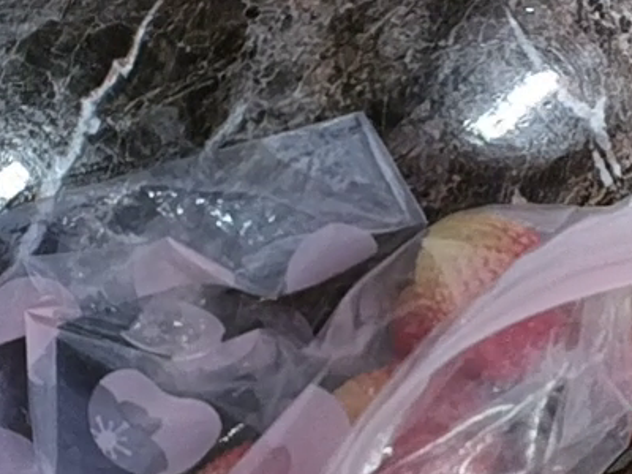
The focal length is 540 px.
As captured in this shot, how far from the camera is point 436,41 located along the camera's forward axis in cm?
14.2

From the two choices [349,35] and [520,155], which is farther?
[520,155]

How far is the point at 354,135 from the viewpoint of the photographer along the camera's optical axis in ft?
0.482

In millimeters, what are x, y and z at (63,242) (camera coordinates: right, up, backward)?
(-71, -1, -142)

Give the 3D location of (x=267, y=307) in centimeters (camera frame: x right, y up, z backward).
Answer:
(-1.4, -2.0, -15.2)

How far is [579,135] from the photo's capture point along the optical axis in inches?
6.27

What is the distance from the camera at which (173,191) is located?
143mm

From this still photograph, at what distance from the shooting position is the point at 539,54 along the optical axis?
14.8cm

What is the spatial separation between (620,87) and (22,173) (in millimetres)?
185

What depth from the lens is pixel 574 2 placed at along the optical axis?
0.144 meters

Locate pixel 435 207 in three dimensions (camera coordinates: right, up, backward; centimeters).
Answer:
(3.6, 0.9, -15.9)

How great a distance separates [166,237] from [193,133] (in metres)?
0.030

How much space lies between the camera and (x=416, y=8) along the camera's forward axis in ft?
0.451

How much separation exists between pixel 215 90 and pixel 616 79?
127 millimetres

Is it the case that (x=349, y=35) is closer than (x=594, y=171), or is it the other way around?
(x=349, y=35)

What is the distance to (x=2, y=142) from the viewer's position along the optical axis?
130 millimetres

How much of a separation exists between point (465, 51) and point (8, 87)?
0.414 ft

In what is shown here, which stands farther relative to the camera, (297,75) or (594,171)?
(594,171)

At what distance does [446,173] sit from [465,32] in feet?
0.136

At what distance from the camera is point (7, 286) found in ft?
0.468

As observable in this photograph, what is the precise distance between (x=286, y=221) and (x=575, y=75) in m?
0.101
